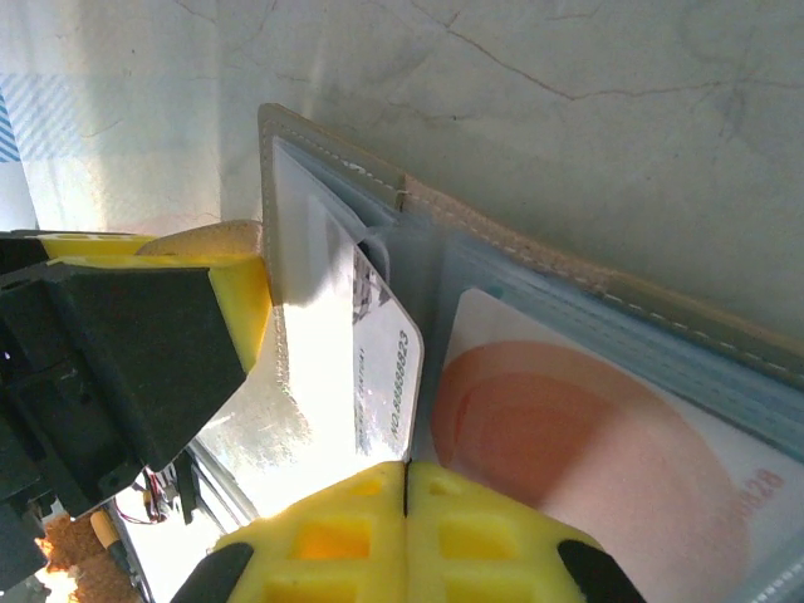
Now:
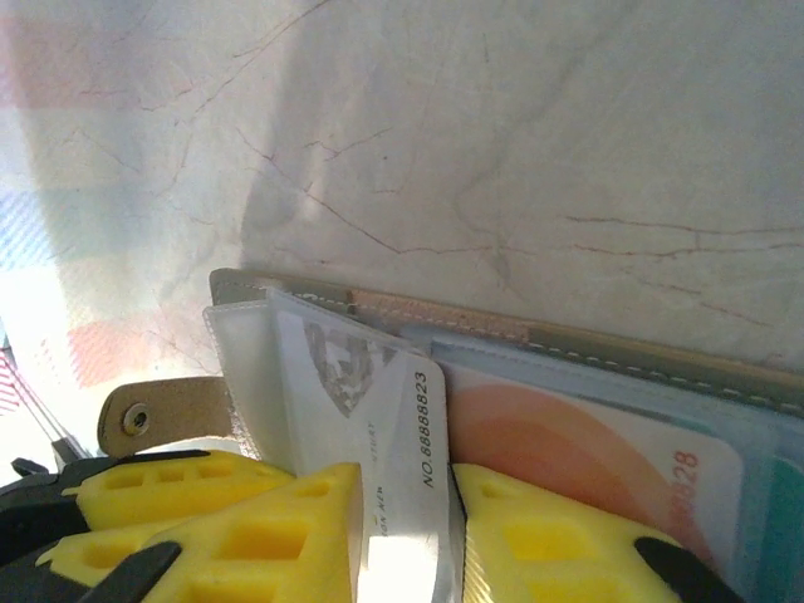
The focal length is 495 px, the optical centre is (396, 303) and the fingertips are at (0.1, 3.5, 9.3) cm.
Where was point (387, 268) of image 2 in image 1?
[550, 121]
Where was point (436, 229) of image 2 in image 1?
[639, 63]
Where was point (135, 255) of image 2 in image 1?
[197, 125]
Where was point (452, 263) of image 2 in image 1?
[653, 108]
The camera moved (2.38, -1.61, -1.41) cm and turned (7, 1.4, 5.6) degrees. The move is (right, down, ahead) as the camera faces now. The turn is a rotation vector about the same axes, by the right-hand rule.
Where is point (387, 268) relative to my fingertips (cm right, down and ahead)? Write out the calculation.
Same point in image 1: (550, 121)
Lens distortion: small
Without the rotation = (550, 121) rotated by (-7, -1.4, -5.6) degrees = (517, 175)
Parallax in x = 517 − 387 = 130 px
Pixels from centre = 517 − 396 = 121 px
Depth = (focal length × move right − pixels from centre × move ahead) ÷ parallax = (495 × 2.38 − 121 × (-1.41)) ÷ 130 = (1178.1 − (-170.61)) ÷ 130 = 1348.71 ÷ 130 = 10.4 cm
Right of the camera = (x − centre x) × depth ÷ focal length = (387 − 396) × 10.4 ÷ 495 = -0.2 cm
Down from the camera = (y − centre y) × depth ÷ focal length = (268 − 303) × 10.4 ÷ 495 = -0.7 cm
Offset = (right, down, depth) − fingertips = (-0.2, -0.7, 10.4) − (0.1, 3.5, 9.3) = (-0.3, -4.2, 1.1) cm
Is that point where the fingertips would close? no
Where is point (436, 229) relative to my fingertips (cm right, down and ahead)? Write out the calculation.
Same point in image 1: (639, 63)
Lens distortion: small
Without the rotation = (639, 63) rotated by (-7, -1.4, -5.6) degrees = (592, 116)
Parallax in x = 592 − 436 = 156 px
Pixels from centre = 592 − 396 = 196 px
Depth = (focal length × move right − pixels from centre × move ahead) ÷ parallax = (495 × 2.38 − 196 × (-1.41)) ÷ 156 = (1178.1 − (-276.36)) ÷ 156 = 1454.46 ÷ 156 = 9.3 cm
Right of the camera = (x − centre x) × depth ÷ focal length = (436 − 396) × 9.3 ÷ 495 = 0.8 cm
Down from the camera = (y − centre y) × depth ÷ focal length = (229 − 303) × 9.3 ÷ 495 = -1.4 cm
Offset = (right, down, depth) − fingertips = (0.8, -1.4, 9.3) − (0.1, 3.5, 9.3) = (0.7, -4.9, 0.0) cm
Is that point where the fingertips would close? no
